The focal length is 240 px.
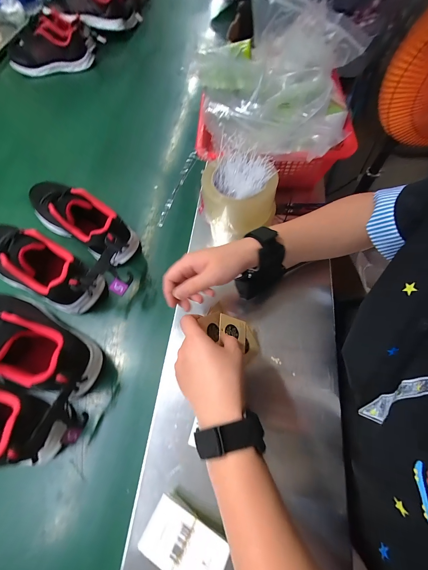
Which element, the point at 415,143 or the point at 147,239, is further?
the point at 415,143

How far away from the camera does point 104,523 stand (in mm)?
310

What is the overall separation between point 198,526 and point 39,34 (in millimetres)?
1112

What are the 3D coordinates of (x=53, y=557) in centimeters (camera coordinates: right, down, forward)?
(-19.2, 32.7, 29.1)

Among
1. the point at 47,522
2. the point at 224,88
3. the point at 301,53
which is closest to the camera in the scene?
the point at 47,522

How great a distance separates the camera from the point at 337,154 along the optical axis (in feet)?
1.22

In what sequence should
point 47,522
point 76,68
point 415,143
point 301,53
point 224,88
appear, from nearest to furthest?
point 47,522 < point 224,88 < point 301,53 < point 415,143 < point 76,68

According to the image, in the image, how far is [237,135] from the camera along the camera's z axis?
346 mm

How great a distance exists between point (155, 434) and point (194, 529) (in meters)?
0.10

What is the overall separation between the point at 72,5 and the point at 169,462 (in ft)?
3.85

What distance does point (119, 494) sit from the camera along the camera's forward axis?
32.2 cm

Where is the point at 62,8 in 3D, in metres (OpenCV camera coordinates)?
(-0.446, -0.812, 0.714)

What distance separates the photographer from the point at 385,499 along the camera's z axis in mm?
221

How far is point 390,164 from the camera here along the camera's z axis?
710mm

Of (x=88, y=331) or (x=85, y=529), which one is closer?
(x=85, y=529)

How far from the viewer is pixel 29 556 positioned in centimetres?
29.0

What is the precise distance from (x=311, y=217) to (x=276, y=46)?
37.0 centimetres

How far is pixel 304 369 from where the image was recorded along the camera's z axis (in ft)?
1.42

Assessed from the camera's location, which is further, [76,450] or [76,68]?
[76,68]

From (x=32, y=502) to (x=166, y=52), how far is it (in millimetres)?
1342

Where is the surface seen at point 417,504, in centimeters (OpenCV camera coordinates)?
(15.7, 16.9, 18.8)

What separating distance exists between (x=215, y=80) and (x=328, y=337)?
1.525ft

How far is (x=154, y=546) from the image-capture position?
25.1 centimetres
